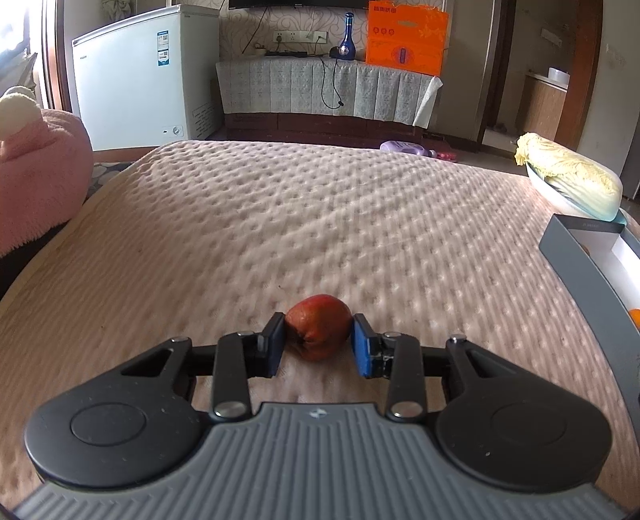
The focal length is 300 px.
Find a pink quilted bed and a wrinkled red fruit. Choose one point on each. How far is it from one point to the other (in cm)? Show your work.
Pink quilted bed: pixel (320, 224), depth ~ 25.0 cm
Wrinkled red fruit: pixel (318, 333), depth ~ 13.2 cm
Offset across the image ~ 5.9 cm
Depth offset = 25.0 - 13.2 = 11.8 cm
Total distance = sqrt(offset across the image**2 + depth offset**2) = sqrt(5.9**2 + 11.8**2) = 13.2 cm
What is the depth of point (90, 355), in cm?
13.3
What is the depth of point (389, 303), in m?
0.189
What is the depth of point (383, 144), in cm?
148.5
